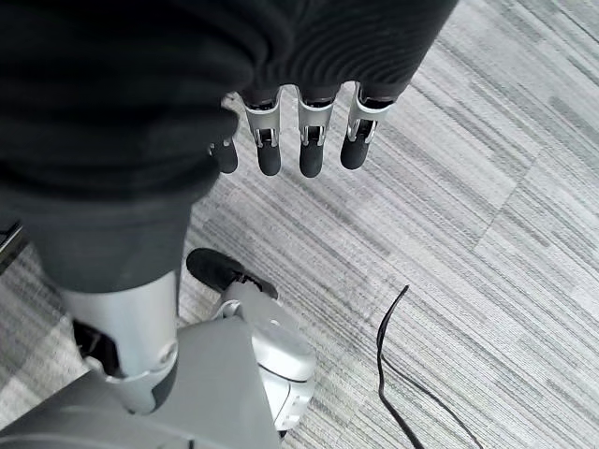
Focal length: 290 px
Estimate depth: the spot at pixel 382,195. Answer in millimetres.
Maybe 609mm.
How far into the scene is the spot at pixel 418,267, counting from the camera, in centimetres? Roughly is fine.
Depth: 59cm.
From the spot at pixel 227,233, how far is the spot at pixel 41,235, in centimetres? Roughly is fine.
Around 53cm, point to point.
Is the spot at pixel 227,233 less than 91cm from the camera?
yes
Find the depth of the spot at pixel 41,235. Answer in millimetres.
Close to 64mm.
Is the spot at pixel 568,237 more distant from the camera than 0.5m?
yes
